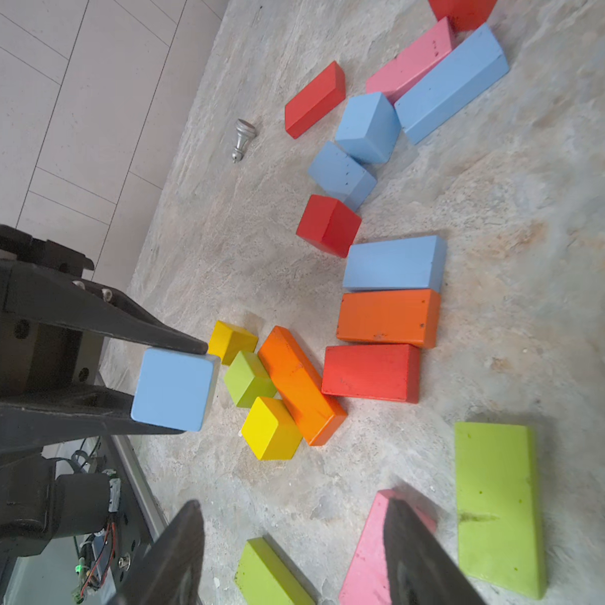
Prompt: Is it false that the pink block at 427,51 is closer to the camera than the green brick at 498,498?
Response: yes

Prompt: Assuming grippers parked at each side edge of the image and the closer one picks things up, will the right gripper pick up the green brick at 498,498?
Response: yes

Prompt: Is the green brick at 498,498 closest to the right or left edge of the photo?
Response: right

Prompt: If the image is covered over from the bottom upward, is the green brick at 498,498 hidden before the blue block at 475,66?
Response: yes

Prompt: Is the blue block at 475,66 closer to the image's left edge than to its right edge?
Response: no

Prompt: Would the green brick at 498,498 need a longer hook than the pink block at 427,51 to pull it in to the camera?
Response: no

